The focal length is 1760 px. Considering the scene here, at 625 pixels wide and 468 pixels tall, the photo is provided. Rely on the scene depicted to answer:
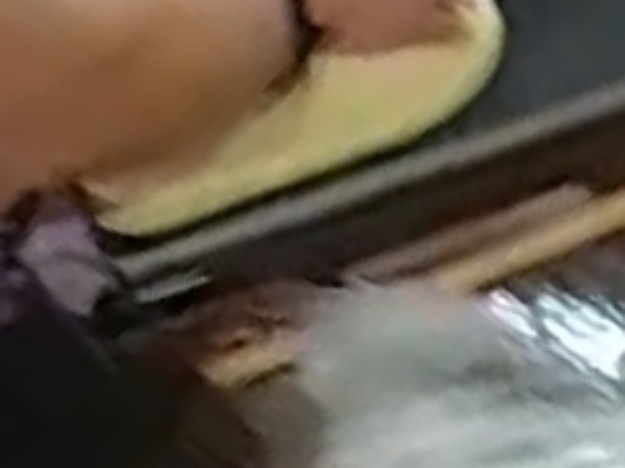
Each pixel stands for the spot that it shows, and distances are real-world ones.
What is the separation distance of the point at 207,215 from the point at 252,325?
0.228 feet

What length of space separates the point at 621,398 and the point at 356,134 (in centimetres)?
19.6

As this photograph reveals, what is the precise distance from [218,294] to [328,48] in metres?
0.15

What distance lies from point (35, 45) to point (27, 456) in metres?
0.25

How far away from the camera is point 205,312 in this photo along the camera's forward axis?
0.95 m

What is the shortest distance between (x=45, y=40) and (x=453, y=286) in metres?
0.36

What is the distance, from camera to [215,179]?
3.018 feet

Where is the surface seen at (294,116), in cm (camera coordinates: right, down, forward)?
(-0.9, -6.0, 91.2)

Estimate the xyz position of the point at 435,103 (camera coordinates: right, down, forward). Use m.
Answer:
(0.066, -0.070, 0.948)

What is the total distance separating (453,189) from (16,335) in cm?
26.2

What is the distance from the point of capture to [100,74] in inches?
28.01

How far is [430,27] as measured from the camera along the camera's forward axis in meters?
0.92

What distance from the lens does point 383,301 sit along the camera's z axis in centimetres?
96.4

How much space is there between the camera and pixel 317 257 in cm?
95.6

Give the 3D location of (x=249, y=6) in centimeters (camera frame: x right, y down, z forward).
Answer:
(-2.6, -9.6, 76.6)

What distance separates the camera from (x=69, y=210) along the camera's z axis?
880 millimetres

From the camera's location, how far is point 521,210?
0.97m

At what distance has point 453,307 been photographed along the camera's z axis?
0.95 meters
